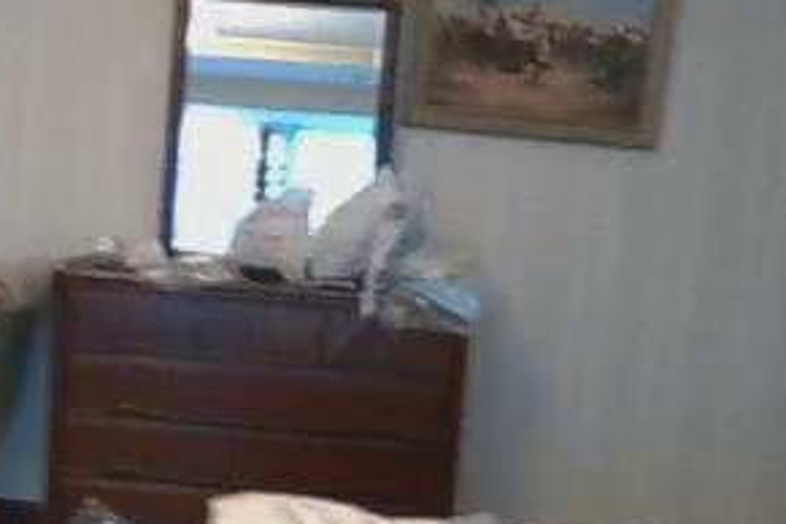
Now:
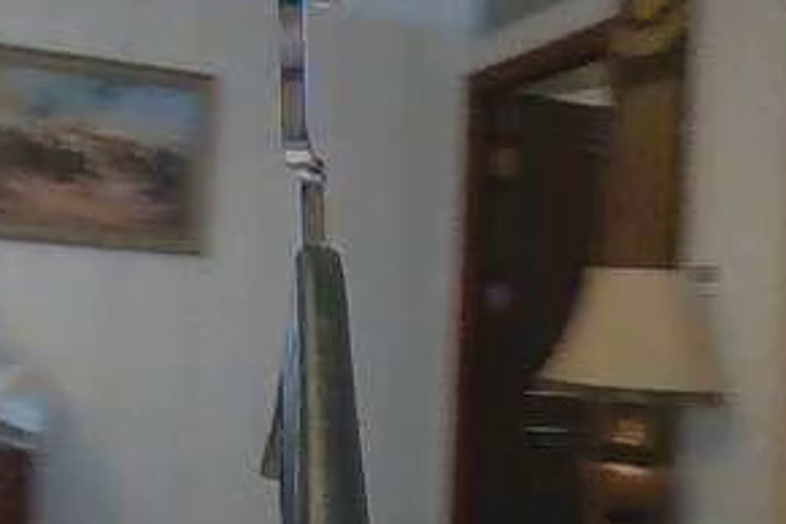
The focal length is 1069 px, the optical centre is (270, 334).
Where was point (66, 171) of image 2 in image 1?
[513, 61]
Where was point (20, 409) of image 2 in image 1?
[457, 295]
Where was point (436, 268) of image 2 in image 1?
out of view
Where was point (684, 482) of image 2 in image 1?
out of view
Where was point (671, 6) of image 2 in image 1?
out of view
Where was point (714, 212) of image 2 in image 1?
out of view
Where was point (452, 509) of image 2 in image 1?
out of view
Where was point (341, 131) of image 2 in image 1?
out of view
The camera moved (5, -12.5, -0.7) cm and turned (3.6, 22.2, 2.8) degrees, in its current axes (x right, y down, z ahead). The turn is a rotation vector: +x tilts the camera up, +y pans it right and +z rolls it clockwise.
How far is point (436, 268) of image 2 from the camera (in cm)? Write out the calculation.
Match in image 1: out of view, so can't triangulate
Depth by eye ~ 390.8 cm
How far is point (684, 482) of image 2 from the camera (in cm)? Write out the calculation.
Match in image 1: out of view, so can't triangulate
Depth by eye ~ 278.6 cm
